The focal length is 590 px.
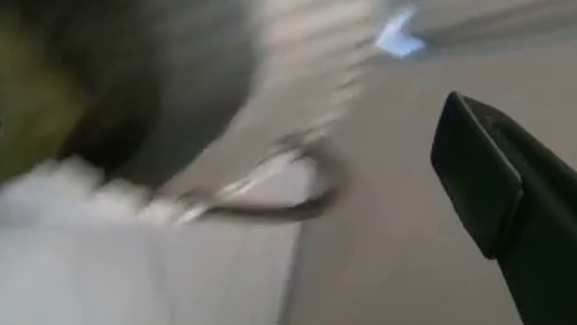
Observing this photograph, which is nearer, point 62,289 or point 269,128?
point 269,128

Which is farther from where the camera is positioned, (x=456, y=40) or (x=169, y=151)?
(x=456, y=40)

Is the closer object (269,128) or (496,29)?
(269,128)

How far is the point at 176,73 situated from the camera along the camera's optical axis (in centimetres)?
78.4

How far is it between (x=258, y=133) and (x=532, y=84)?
71.4 centimetres

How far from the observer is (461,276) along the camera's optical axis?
3.323ft

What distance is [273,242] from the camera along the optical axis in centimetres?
116.6

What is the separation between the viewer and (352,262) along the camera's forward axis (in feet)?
3.692

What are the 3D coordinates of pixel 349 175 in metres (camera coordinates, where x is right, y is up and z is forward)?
(0.115, -0.024, 1.222)

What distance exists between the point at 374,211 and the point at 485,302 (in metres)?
0.254

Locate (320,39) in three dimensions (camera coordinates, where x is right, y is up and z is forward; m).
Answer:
(0.034, 0.140, 0.678)

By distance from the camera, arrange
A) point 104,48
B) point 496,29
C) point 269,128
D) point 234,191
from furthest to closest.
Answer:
point 496,29, point 104,48, point 269,128, point 234,191

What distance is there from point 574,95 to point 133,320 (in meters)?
0.814

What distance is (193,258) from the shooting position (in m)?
1.005

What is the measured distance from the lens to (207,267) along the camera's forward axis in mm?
1026

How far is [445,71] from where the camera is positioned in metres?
1.249

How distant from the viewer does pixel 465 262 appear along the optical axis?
1.023 metres

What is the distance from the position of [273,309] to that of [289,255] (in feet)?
0.375

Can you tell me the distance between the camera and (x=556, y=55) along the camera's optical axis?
113.9cm

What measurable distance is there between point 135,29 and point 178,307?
1.520 ft

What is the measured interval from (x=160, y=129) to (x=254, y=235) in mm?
427

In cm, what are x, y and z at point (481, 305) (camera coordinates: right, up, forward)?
(28.6, -21.7, 97.7)

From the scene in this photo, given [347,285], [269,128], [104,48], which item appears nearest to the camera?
[269,128]
